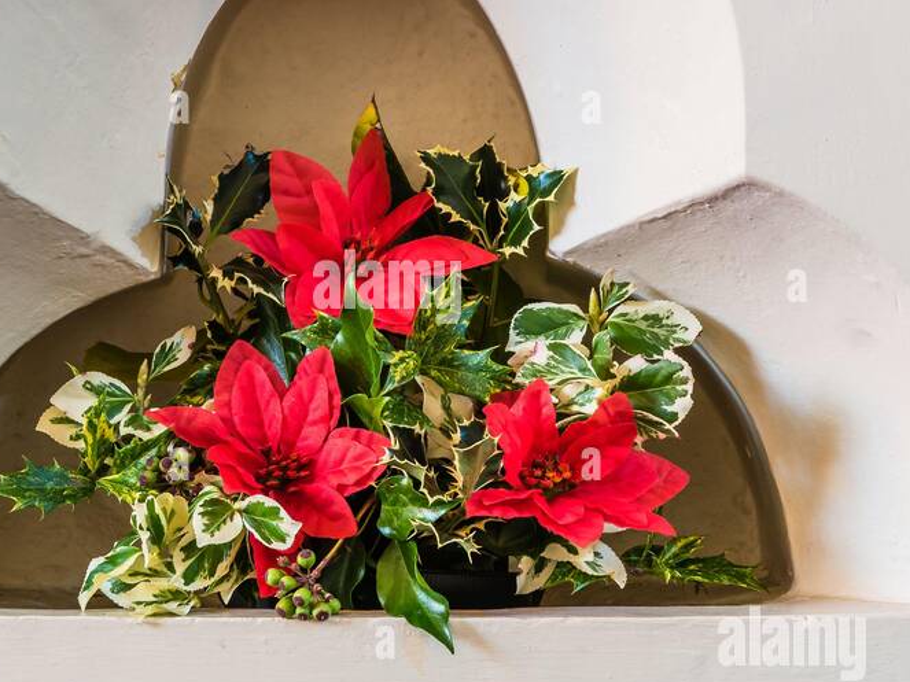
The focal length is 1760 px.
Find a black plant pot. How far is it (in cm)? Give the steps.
Pixel: (465, 581)
Edge pixels: (358, 590), (541, 593)
Span in pixels = √((541 − 358)² + (593 − 590)²) = 183 px
Physical span ≈ 14.1 cm
Distance = focal length × physical span / span in pixels = 1760 × 14.1 / 183 = 135.6 cm
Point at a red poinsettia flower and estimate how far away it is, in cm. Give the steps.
Pixel: (352, 239)
Edge pixels: (269, 198), (489, 262)
Span in pixels = √((489 − 269)² + (262 − 198)²) = 229 px
Physical span ≈ 18.0 cm
Distance = focal length × physical span / span in pixels = 1760 × 18.0 / 229 = 138.3 cm
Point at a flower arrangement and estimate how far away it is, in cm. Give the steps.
Pixel: (376, 400)
Edge pixels: (40, 421), (688, 389)
Span in pixels = √((688 − 40)² + (421 − 389)²) = 649 px
Physical span ≈ 48.7 cm
Distance = focal length × physical span / span in pixels = 1760 × 48.7 / 649 = 132.1 cm
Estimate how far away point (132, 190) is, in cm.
138.5
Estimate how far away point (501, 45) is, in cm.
151.7
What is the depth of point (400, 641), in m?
1.284
